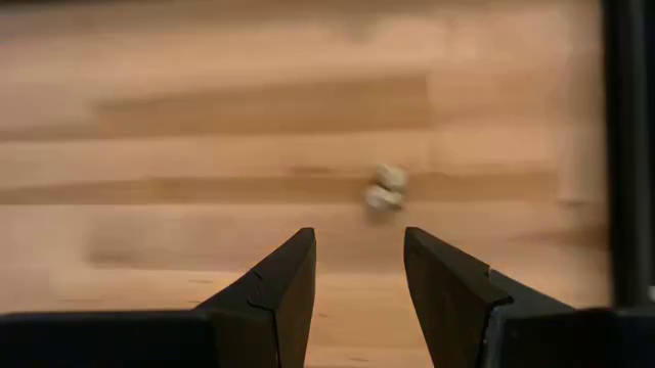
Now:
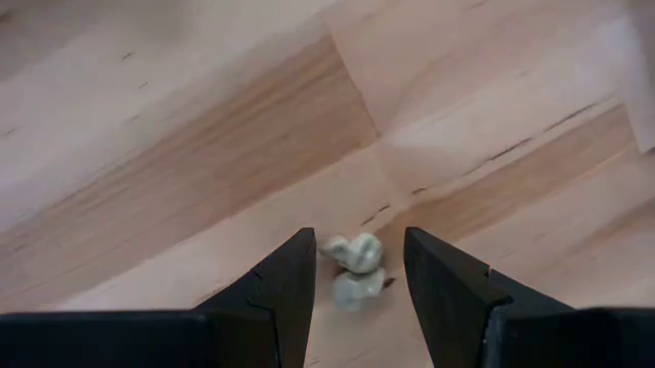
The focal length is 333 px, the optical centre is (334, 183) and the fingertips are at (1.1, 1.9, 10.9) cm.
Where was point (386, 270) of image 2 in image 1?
[403, 196]
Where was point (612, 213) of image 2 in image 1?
[537, 228]
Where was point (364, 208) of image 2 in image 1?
[401, 159]
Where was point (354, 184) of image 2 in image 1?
[405, 145]
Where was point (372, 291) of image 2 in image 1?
[390, 200]
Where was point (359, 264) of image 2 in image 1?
[391, 181]
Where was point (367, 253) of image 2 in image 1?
[397, 179]
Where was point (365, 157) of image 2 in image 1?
[417, 135]
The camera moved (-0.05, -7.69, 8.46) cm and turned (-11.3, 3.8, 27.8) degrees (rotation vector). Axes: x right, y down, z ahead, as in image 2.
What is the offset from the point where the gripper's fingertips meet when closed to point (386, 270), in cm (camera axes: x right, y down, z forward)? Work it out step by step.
Same point in image 1: (403, 196)
Lens distortion: small
With the camera's turn undone = (403, 196) rotated by (11.3, -3.8, -27.8) degrees = (365, 104)
Disparity in y = 104 − 270 = -166 px
Pixels from centre = 104 − 183 = -79 px
Depth = (focal length × move down − pixels from centre × move ahead) ÷ disparity = (333 × (-7.69) − (-79) × 8.46) ÷ (-166) = (-2560.77 − (-668.34)) ÷ (-166) = -1892.43 ÷ (-166) = 11.4 cm
Right of the camera = (x − centre x) × depth ÷ focal length = (386 − 334) × 11.4 ÷ 333 = 1.8 cm
Down from the camera = (y − centre y) × depth ÷ focal length = (270 − 183) × 11.4 ÷ 333 = 3.0 cm
From the fingertips = (right, down, depth) − fingertips = (1.8, 3.0, 11.4) − (1.1, 1.9, 10.9) = (0.7, 1.1, 0.5) cm
Between the fingers? maybe
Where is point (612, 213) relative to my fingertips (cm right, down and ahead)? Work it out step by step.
Same point in image 1: (537, 228)
Lens distortion: small
With the camera's turn undone = (537, 228) rotated by (11.3, -3.8, -27.8) degrees = (494, 71)
Disparity in y = 71 − 213 = -142 px
Pixels from centre = 71 − 183 = -112 px
Depth = (focal length × move down − pixels from centre × move ahead) ÷ disparity = (333 × (-7.69) − (-112) × 8.46) ÷ (-142) = (-2560.77 − (-947.52)) ÷ (-142) = -1613.25 ÷ (-142) = 11.4 cm
Right of the camera ≈ 9.7 cm
Down from the camera ≈ 1.0 cm
From the fingertips = (right, down, depth) − fingertips = (9.7, 1.0, 11.4) − (1.1, 1.9, 10.9) = (8.6, -0.9, 0.5) cm
Between the fingers? no
